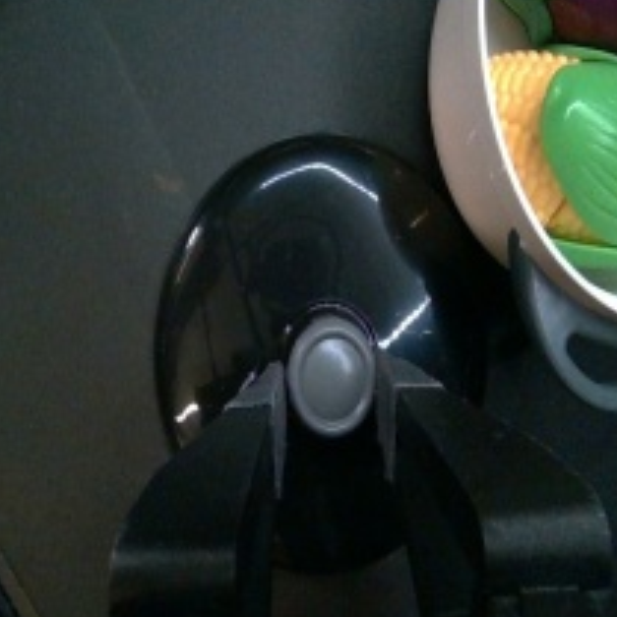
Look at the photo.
Check whether the distance from the camera to the point at column 464, row 60 is below 6 cm. Yes or no? No
Estimate the distance between the camera and the point at column 4, row 63. About 15.5 cm
What's the camera's distance to the point at column 216, row 521? About 7.4 cm
How far is it from the point at column 216, row 521 over to the point at column 441, row 456? About 4.3 cm
Estimate the distance between the camera and the point at column 482, row 541. About 7.1 cm
Depth reading at the point at column 459, row 411? About 10.4 cm
